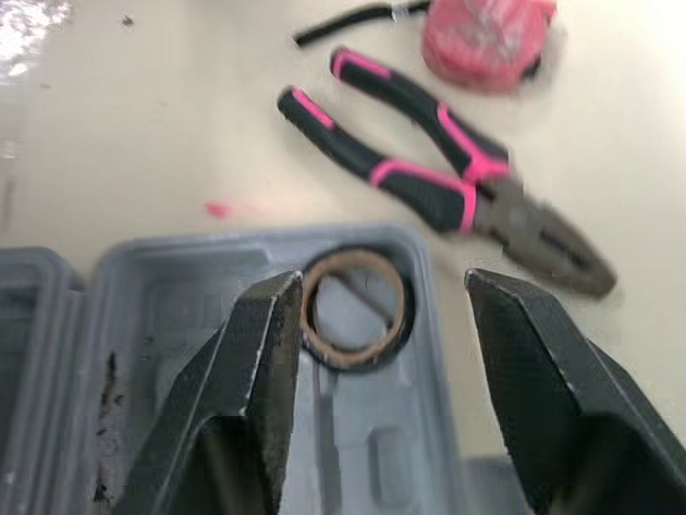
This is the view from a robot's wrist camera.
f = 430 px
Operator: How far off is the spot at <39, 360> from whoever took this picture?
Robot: 13.5 cm
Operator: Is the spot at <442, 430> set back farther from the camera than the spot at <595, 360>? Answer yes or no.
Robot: yes
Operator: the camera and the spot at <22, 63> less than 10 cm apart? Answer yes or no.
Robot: no
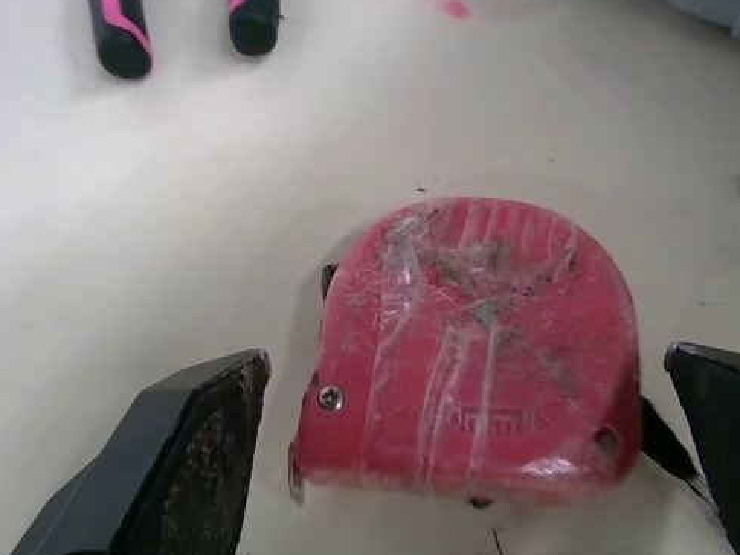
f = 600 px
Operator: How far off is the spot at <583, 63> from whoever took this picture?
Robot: 15.2 cm
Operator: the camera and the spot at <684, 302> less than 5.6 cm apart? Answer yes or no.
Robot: no
